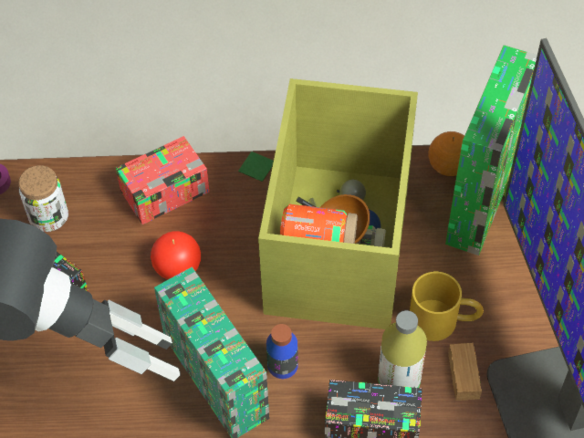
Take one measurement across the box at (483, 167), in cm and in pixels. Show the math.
Real size ≈ 33.8 cm
Edge pixels: (465, 250), (511, 47)
Size in the image = √((511 - 465)² + (250 - 47)²) = 208 px
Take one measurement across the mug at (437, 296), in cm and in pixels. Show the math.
Real size ≈ 9.3 cm
Edge pixels: (424, 273), (455, 325)
Size in the image = √((455 - 424)² + (325 - 273)²) = 61 px
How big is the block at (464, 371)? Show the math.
Real size ≈ 8.4 cm
Edge pixels: (460, 344), (469, 399)
Size in the image = √((469 - 460)² + (399 - 344)²) = 56 px
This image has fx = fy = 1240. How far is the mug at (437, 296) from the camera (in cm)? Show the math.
Distance = focal length × real size / size in the image = 1240 × 9.3 / 61 = 189.0 cm
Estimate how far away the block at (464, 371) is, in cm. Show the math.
Distance = focal length × real size / size in the image = 1240 × 8.4 / 56 = 186.0 cm
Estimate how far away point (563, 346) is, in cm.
174.1
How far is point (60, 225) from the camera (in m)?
2.035
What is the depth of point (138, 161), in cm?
203.2
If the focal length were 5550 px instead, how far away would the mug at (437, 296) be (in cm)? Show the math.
Distance = focal length × real size / size in the image = 5550 × 9.3 / 61 = 846.1 cm
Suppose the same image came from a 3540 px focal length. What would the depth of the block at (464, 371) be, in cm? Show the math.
Distance = focal length × real size / size in the image = 3540 × 8.4 / 56 = 531.0 cm
